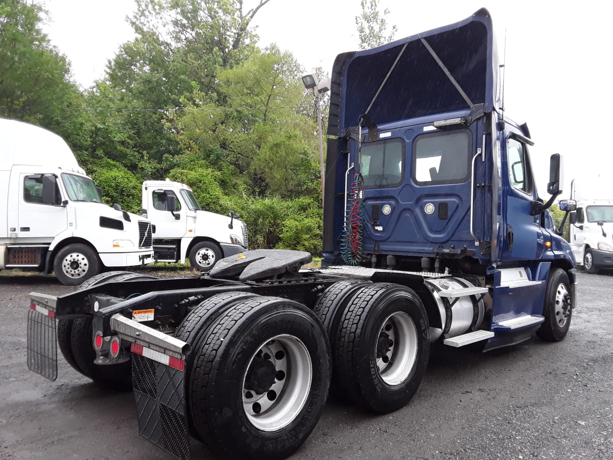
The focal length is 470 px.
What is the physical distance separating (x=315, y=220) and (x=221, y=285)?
13.2 meters

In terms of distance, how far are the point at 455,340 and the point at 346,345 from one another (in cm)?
136

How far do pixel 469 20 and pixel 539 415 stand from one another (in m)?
3.79

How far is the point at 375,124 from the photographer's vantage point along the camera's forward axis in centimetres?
578

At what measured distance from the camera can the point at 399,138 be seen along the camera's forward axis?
5.48 m

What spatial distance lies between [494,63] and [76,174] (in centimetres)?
918

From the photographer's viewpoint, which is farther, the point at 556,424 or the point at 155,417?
the point at 556,424

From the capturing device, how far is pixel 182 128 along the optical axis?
2320 cm

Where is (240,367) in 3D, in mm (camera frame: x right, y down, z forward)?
(-358, 748, 2582)

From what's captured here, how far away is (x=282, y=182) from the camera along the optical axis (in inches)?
831

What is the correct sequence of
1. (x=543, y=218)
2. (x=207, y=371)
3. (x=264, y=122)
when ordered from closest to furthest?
(x=207, y=371)
(x=543, y=218)
(x=264, y=122)

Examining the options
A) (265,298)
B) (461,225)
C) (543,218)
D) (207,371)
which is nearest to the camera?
(207,371)

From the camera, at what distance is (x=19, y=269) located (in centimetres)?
992

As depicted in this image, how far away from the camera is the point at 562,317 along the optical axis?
596 centimetres

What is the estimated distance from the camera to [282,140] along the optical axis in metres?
20.3

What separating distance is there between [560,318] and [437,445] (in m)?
3.71

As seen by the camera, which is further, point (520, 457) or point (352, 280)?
point (352, 280)

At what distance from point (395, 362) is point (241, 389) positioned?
65.4 inches

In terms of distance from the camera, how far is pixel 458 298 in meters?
4.47

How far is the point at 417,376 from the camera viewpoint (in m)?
3.80

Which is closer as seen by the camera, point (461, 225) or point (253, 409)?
point (253, 409)

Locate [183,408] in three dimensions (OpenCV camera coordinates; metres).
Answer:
(-0.62, 0.90, 2.38)

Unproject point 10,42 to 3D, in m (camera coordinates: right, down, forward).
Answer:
(-10.33, -6.54, 16.55)
